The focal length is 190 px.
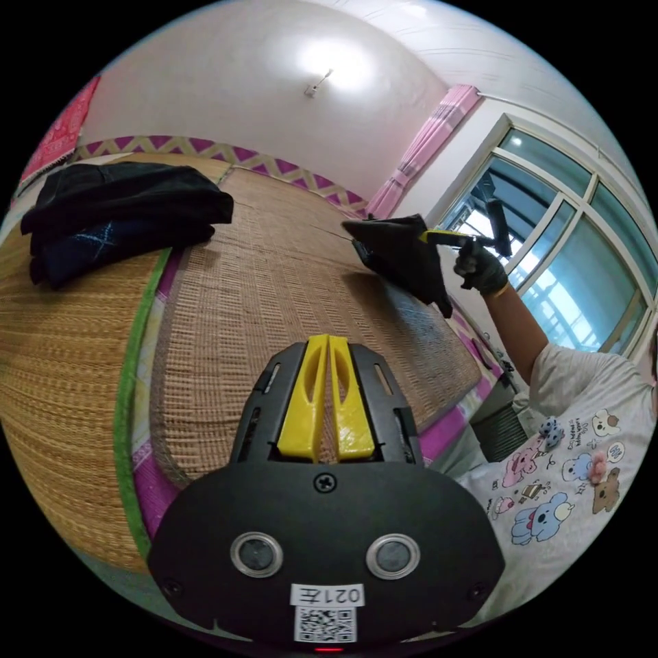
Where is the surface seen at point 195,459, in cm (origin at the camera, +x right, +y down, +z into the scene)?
(-12.0, 10.8, 12.2)

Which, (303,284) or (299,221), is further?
(299,221)

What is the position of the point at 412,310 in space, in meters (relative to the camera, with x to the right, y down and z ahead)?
(0.271, -0.086, 0.624)

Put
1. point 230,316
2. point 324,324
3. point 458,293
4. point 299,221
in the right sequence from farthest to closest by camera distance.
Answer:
point 458,293 > point 299,221 > point 324,324 > point 230,316

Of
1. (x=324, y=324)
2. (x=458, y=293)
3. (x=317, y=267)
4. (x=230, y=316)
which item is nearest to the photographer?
(x=230, y=316)

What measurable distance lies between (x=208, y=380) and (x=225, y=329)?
76mm

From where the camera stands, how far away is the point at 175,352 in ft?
0.56

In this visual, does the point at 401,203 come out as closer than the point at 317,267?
No

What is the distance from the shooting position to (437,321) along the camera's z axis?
0.71 m

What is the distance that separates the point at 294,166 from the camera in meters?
1.33

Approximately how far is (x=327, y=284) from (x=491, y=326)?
4.294 ft

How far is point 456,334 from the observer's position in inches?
29.64

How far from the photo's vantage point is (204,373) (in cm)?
18.0

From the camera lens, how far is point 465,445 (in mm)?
514

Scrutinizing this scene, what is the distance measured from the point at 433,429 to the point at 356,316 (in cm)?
27.9

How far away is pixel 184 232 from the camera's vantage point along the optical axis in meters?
0.26

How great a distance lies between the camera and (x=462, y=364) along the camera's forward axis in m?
0.57

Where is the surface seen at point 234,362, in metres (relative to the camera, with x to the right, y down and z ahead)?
(-0.115, 0.032, 0.207)

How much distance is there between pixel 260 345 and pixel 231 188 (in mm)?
844

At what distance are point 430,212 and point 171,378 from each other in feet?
6.50

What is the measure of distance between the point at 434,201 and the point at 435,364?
1.68 metres

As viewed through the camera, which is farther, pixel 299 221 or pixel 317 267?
pixel 299 221

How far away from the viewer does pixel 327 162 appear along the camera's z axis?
137.7 cm
